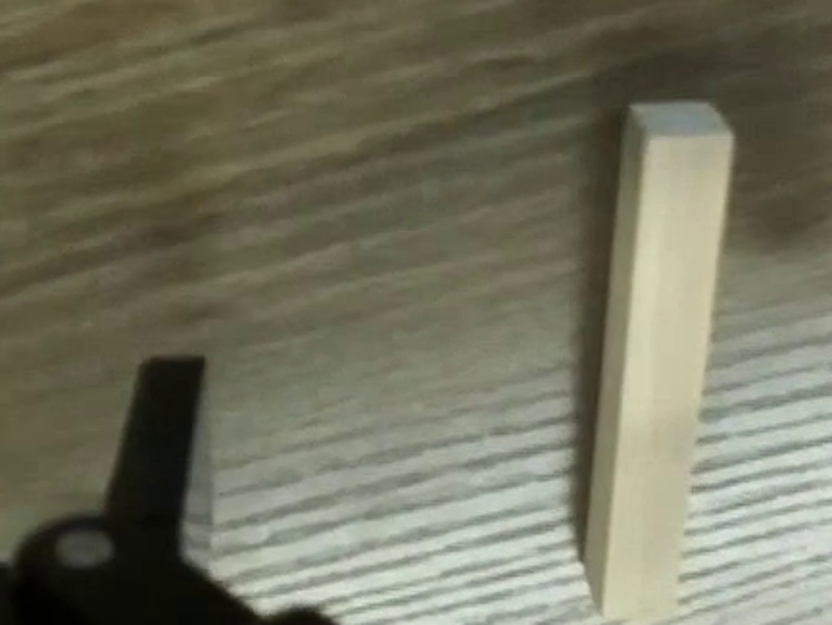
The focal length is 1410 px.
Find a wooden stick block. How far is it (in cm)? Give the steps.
Position in the image: (675, 156)
Edge pixels: (604, 354), (706, 365)
Size in the image = sqrt((706 - 604)**2 + (365 - 354)**2) = 103 px
True size ~ 1.2 cm
Distance = focal length * true size / size in the image = 1410 * 1.2 / 103 = 16.4 cm
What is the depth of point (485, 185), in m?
0.168
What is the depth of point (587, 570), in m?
0.193
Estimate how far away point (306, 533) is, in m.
0.191
